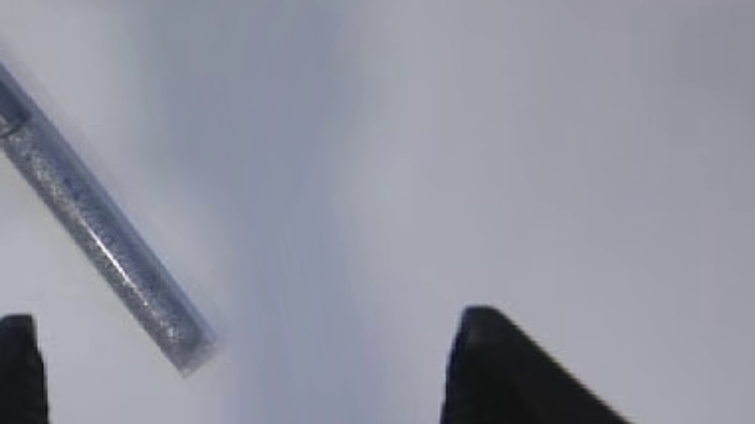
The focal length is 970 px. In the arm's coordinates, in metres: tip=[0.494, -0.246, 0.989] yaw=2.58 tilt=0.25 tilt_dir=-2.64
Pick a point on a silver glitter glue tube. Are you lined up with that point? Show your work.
Silver glitter glue tube: pixel (38, 151)
Where the gripper would land: (155, 89)
Error right in the picture ≈ -0.037 m
Error up in the picture ≈ -0.017 m
Picture right, in the arm's axes = (cos(yaw), sin(yaw)) = (cos(2.58), sin(2.58)) = (-0.846, 0.533)
Picture up, in the arm's axes = (-sin(yaw), cos(yaw)) = (-0.533, -0.846)
Move = error right × picture right + error up × picture up = -0.037 × (-0.846, 0.533) + (-0.017) × (-0.533, -0.846) = (0.040, -0.005) m
Goal = tip + move = (0.494, -0.246) + (0.040, -0.005) = (0.534, -0.251) m
Length of the move = √(0.040² + (-0.005)²) = 0.040 m
Lined up (within 0.02 m)? 0.040 ≥ 0.02, so no
